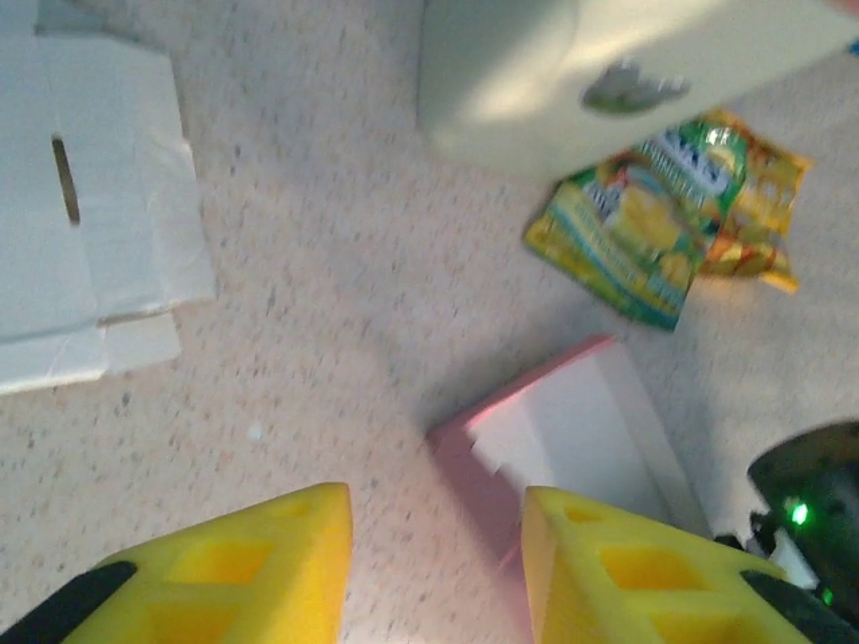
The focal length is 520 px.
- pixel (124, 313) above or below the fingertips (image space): Above.
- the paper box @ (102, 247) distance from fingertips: 9 inches.
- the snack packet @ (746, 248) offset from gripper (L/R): Right by 10 inches.
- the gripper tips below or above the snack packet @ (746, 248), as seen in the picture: Below.
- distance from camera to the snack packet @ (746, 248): 16 inches.
